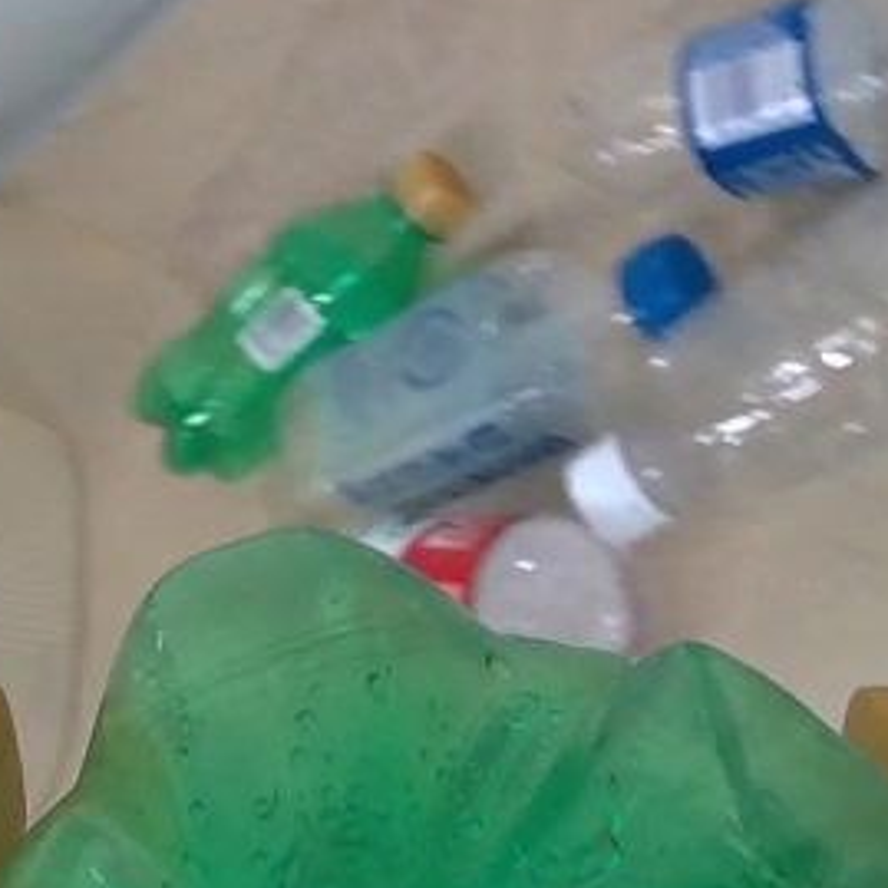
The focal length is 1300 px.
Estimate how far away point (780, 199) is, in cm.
41.4
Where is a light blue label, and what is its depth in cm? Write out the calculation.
Location: (760, 130)
Endpoints: (734, 24), (791, 186)
Size in the image = √((791 - 734)² + (186 - 24)²) = 172 px
Actual size ≈ 5.1 cm
Distance from the camera = focal length · actual size / size in the image = 1300 · 5.1 / 172 = 38.5 cm
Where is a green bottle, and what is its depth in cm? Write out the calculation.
Location: (341, 269)
Endpoints: (254, 262), (339, 345)
Size in the image = √((339 - 254)² + (345 - 262)²) = 119 px
Actual size ≈ 4.6 cm
Distance from the camera = focal length · actual size / size in the image = 1300 · 4.6 / 119 = 50.3 cm
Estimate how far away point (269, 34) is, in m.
0.632
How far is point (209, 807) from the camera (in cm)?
7.2
